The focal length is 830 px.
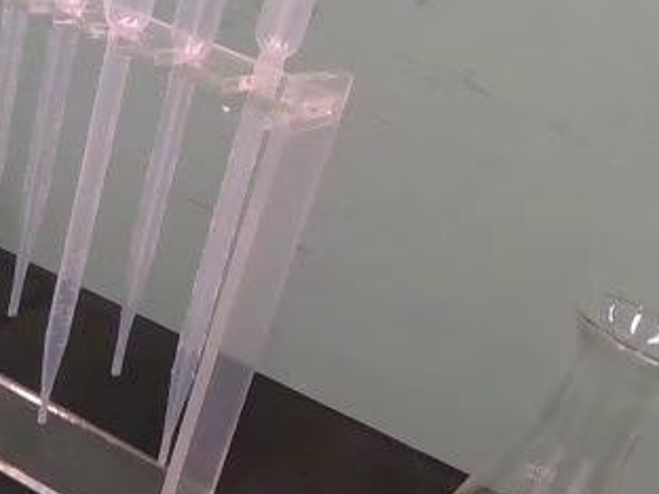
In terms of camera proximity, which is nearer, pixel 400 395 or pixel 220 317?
pixel 220 317

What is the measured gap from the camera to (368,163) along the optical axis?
678 millimetres

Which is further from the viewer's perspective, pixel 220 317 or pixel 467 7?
pixel 467 7

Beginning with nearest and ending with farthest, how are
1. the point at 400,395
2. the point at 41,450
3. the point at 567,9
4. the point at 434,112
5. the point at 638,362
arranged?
the point at 638,362
the point at 41,450
the point at 567,9
the point at 434,112
the point at 400,395

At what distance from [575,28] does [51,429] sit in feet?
1.48

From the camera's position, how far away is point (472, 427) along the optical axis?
27.54 inches

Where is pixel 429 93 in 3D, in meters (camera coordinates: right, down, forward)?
(0.077, -0.116, 0.648)

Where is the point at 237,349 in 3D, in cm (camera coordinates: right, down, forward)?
(-3.1, 3.5, 28.5)

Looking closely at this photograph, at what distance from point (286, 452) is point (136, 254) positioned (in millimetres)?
148

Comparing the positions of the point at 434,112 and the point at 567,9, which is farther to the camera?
the point at 434,112

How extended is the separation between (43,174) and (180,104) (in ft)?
0.22

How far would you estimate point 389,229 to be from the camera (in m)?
0.68

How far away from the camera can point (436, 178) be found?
66.1cm

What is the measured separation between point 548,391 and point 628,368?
0.43m

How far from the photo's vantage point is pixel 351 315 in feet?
2.34

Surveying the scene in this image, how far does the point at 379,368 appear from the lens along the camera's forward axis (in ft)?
2.35

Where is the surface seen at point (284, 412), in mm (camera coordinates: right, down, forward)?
(-23, 85, 420)

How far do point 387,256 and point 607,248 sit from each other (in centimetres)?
17.3

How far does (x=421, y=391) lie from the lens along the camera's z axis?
0.71 metres

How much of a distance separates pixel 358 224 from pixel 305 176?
419 millimetres

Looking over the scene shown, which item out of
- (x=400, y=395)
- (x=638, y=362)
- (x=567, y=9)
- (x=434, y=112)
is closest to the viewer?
(x=638, y=362)

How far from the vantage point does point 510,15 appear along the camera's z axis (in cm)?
61.4

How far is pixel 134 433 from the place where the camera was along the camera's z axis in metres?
0.37
